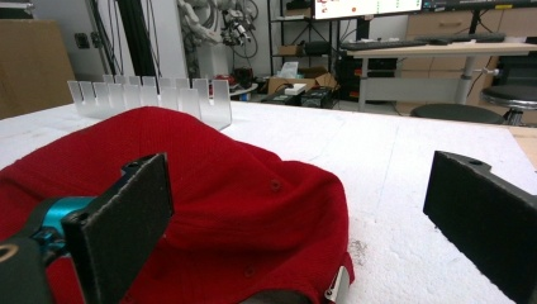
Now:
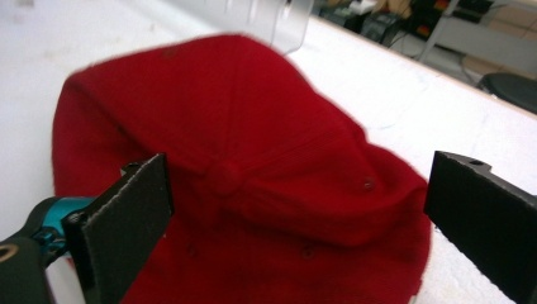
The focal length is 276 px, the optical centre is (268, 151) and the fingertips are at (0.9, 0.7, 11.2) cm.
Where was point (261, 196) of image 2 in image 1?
[182, 217]
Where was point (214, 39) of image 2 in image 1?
[124, 114]
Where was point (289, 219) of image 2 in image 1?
[213, 232]
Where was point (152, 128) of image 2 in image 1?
[77, 191]
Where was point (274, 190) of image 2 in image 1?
[192, 209]
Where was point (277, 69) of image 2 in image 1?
[177, 119]
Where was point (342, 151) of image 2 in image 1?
[243, 163]
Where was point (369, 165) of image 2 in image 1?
[271, 170]
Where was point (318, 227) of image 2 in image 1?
[241, 231]
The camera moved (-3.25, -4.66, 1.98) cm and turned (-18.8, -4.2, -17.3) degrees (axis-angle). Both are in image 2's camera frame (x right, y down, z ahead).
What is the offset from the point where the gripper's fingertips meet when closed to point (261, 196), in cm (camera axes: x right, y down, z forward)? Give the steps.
Match in image 1: (182, 217)
Lens distortion: small
With the camera's turn undone = (182, 217) rotated by (18.8, 4.2, 17.3) degrees = (203, 101)
Shift in y = 101 - 196 = -95 px
Pixels from centre = 101 - 151 = -50 px
Depth = (focal length × move down - pixels from centre × move ahead) / shift = (276 × (-4.66) - (-50) × 1.98) / (-95) = (-1286.16 - (-99)) / (-95) = -1187.16 / (-95) = 12.5 cm
Right of the camera = (x - centre x) × depth / focal length = (261 - 268) × 12.5 / 276 = -0.3 cm
Down from the camera = (y - centre y) × depth / focal length = (196 - 151) × 12.5 / 276 = 2.0 cm
Offset = (right, down, depth) - fingertips = (-0.3, 2.0, 12.5) - (0.9, 0.7, 11.2) = (-1.2, 1.3, 1.3) cm
Between the fingers? maybe
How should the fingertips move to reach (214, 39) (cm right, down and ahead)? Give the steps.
Match in image 1: (124, 114)
Lens distortion: small
With the camera's turn undone = (124, 114) rotated by (18.8, 4.2, 17.3) degrees = (165, -26)
Shift in y = -26 - 39 = -65 px
Pixels from centre = -26 - 151 = -177 px
Depth = (focal length × move down - pixels from centre × move ahead) / shift = (276 × (-4.66) - (-177) × 1.98) / (-65) = (-1286.16 - (-350.46)) / (-65) = -935.7 / (-65) = 14.4 cm
Right of the camera = (x - centre x) × depth / focal length = (214 - 268) × 14.4 / 276 = -2.8 cm
Down from the camera = (y - centre y) × depth / focal length = (39 - 151) × 14.4 / 276 = -5.8 cm
Offset = (right, down, depth) - fingertips = (-2.8, -5.8, 14.4) - (0.9, 0.7, 11.2) = (-3.7, -6.5, 3.2) cm
Between the fingers? no
